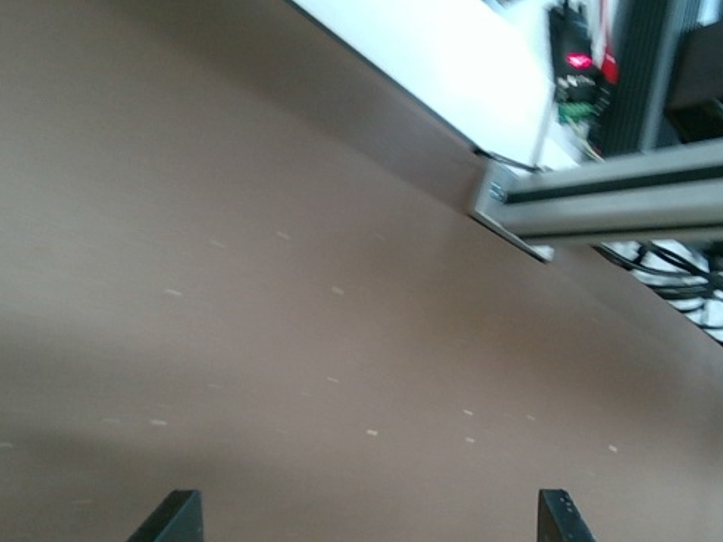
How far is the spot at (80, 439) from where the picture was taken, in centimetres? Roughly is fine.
Its depth is about 25 centimetres.
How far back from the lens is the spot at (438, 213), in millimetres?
It's roughly 364 millimetres from the lens.
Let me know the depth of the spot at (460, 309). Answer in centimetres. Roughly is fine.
About 37 centimetres from the camera.
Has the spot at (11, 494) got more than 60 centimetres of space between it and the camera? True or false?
False
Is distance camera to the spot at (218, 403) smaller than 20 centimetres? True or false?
False
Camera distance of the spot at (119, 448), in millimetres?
256 millimetres from the camera.
